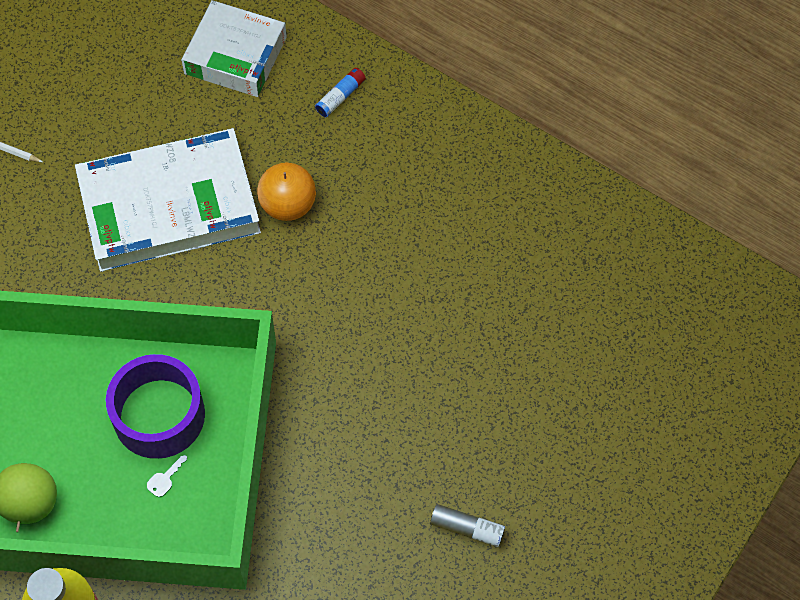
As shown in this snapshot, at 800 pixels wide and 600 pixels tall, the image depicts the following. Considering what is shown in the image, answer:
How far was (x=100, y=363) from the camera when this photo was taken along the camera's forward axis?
1.577 m

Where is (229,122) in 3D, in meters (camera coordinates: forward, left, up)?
(1.708, 0.188, 0.196)

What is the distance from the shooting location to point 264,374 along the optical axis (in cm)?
150.2

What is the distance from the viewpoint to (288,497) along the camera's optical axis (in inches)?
59.86

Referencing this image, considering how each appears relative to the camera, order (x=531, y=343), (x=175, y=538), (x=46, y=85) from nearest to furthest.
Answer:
(x=175, y=538) < (x=531, y=343) < (x=46, y=85)

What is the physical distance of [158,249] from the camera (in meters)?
1.621

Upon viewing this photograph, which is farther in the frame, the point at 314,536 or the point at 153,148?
the point at 153,148

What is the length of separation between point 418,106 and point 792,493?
3.302 feet

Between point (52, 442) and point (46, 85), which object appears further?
point (46, 85)

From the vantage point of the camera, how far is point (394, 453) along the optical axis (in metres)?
1.542

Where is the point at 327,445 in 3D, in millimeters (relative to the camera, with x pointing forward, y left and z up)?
(1545, 72, -145)

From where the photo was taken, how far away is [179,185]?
5.383 feet

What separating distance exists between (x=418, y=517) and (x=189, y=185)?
1.414 ft

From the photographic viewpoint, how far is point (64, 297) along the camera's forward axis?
1.529 m

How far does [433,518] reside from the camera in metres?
1.494

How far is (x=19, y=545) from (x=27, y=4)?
67.0 centimetres

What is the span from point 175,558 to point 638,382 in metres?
0.501
